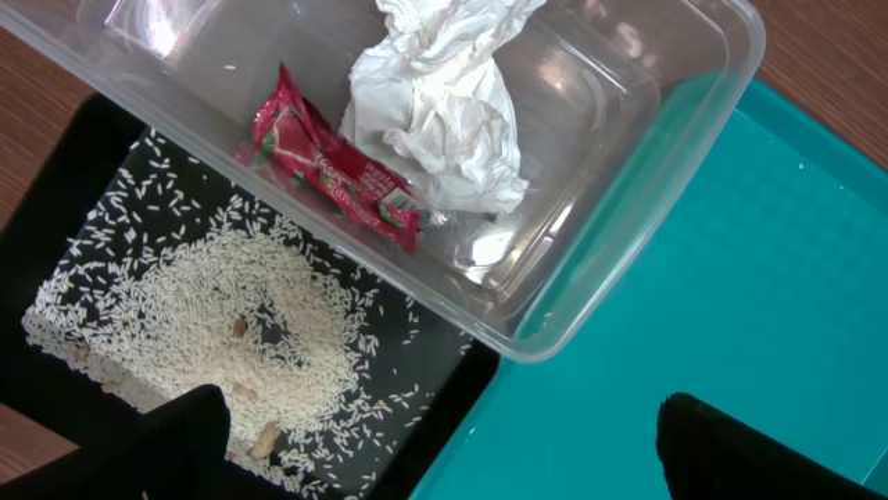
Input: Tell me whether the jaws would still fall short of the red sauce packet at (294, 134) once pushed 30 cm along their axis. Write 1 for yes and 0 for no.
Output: 0
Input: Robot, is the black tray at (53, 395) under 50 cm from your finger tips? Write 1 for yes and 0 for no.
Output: 1
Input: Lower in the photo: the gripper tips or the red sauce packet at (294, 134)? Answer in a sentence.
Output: In the photo, the gripper tips appear lower than the red sauce packet at (294, 134).
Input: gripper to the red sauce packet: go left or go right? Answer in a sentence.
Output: I'm going with left.
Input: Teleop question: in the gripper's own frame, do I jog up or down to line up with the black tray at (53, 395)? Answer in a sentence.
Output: Shift down.
